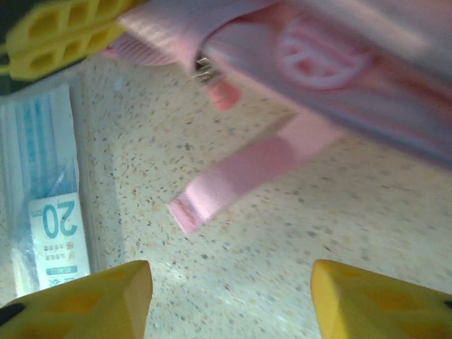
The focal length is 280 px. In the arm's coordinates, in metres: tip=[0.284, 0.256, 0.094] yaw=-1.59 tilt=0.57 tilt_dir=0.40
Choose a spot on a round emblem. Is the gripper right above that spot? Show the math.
Round emblem: pixel (321, 49)
Going straight down, the gripper lands at: (264, 233)
Gap right in the image ≈ 0.033 m
Gap up in the image ≈ 0.078 m
Image right, in the arm's axes = (cos(yaw), sin(yaw)) = (cos(-1.59), sin(-1.59)) = (-0.019, -1.000)
Image up, in the arm's axes = (-sin(yaw), cos(yaw)) = (1.000, -0.019)
Move = gap right · image right + gap up · image up = 0.033 · (-0.019, -1.000) + 0.078 · (1.000, -0.019) = (0.077, -0.034) m
New position = tip + move = (0.284, 0.256) + (0.077, -0.034) = (0.361, 0.222) m
Distance to move = √(0.077² + (-0.034)²) = 0.084 m
Lined up (within 0.02 m)? 0.084 ≥ 0.02, so no
